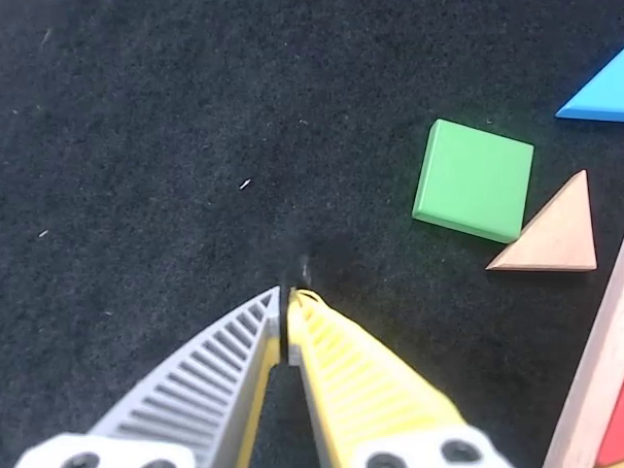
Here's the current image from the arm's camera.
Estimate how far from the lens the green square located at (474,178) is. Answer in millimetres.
156
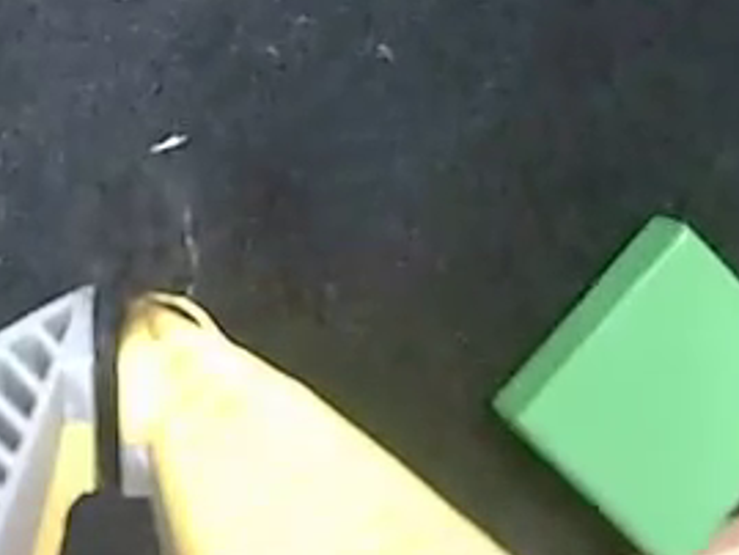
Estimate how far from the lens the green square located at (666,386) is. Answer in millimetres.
176
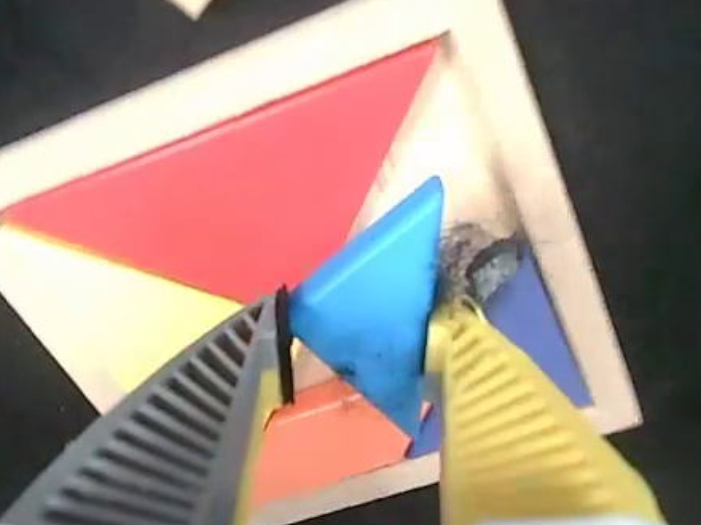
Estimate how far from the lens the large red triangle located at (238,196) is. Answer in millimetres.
147
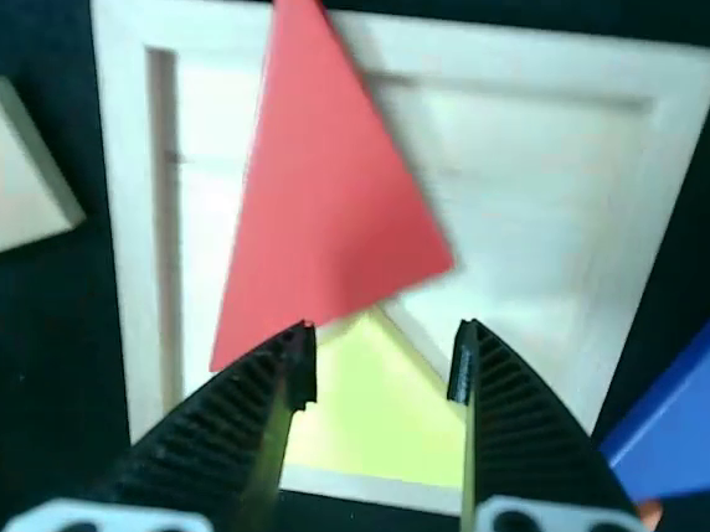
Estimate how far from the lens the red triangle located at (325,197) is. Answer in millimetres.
125
